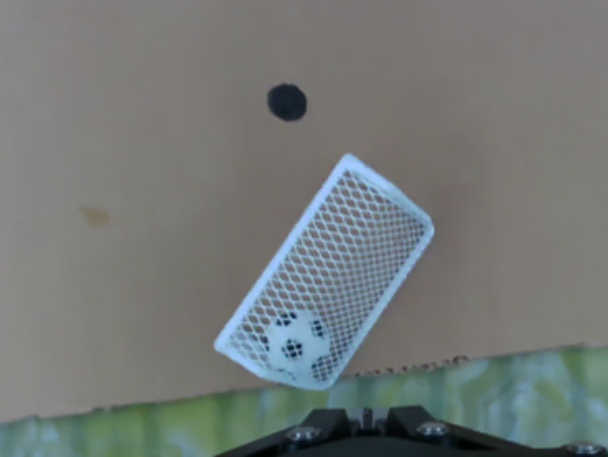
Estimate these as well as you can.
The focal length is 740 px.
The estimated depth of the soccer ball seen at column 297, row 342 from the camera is 0.386 m.
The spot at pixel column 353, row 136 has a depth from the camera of 0.416 m.
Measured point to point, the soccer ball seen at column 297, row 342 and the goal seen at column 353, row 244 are 0.058 m apart.
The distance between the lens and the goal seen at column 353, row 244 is 0.386 m.
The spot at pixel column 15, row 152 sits 0.428 m from the camera.
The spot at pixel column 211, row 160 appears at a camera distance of 0.421 m.
